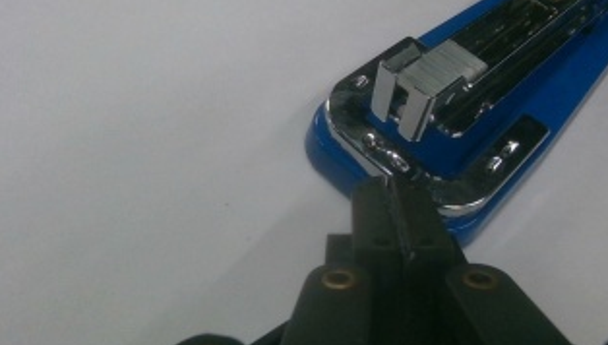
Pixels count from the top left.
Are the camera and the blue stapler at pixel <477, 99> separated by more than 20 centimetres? Nope.
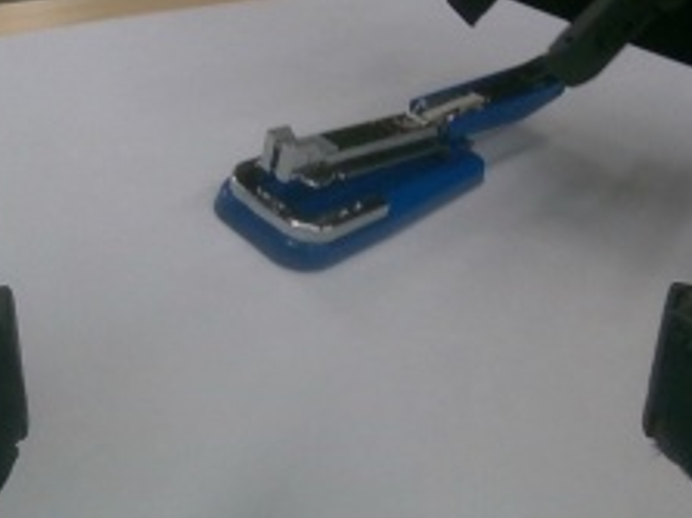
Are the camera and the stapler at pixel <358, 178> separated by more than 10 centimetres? Yep.
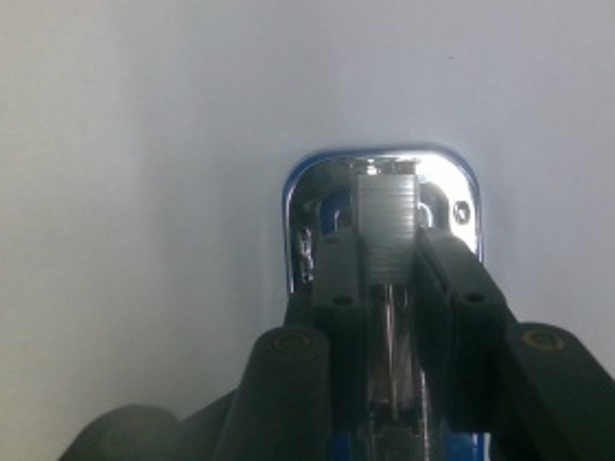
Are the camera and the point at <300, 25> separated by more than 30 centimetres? Nope.
